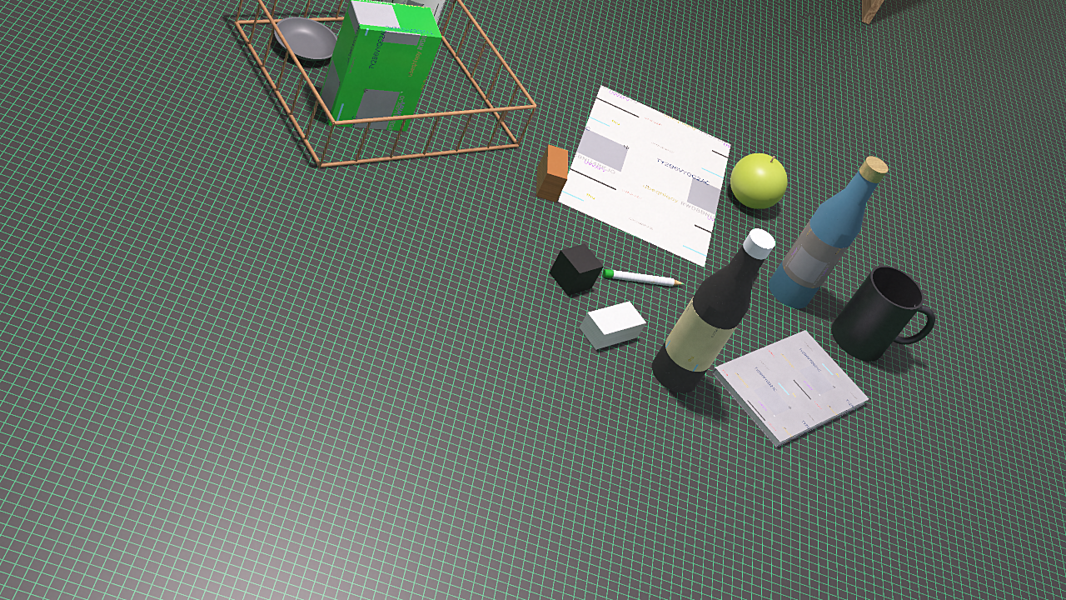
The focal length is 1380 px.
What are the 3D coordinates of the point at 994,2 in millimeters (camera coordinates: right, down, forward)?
(907, -585, 2711)

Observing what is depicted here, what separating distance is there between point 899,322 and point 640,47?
63.9cm

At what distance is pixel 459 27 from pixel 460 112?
0.306 m

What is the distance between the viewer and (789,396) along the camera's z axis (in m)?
1.676

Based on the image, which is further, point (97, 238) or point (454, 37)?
point (454, 37)

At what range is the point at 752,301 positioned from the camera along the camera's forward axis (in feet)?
5.889

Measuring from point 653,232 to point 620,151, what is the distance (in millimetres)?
158

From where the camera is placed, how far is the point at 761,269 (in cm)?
184.8

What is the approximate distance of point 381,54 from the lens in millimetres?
1673

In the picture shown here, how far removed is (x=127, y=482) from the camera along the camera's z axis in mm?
1281

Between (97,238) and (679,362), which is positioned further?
(679,362)

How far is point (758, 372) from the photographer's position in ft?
5.531

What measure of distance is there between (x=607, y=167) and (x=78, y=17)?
70.7 cm

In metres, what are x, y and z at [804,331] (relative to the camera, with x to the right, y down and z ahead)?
(0.348, 0.040, 1.772)

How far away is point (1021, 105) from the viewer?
2.447 metres

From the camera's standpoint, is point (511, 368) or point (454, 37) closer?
point (511, 368)

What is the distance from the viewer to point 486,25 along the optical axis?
201.8 centimetres

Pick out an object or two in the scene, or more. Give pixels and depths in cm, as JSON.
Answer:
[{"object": "book", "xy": [789, 387], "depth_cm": 168.7}, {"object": "block", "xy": [552, 173], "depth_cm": 175.9}]
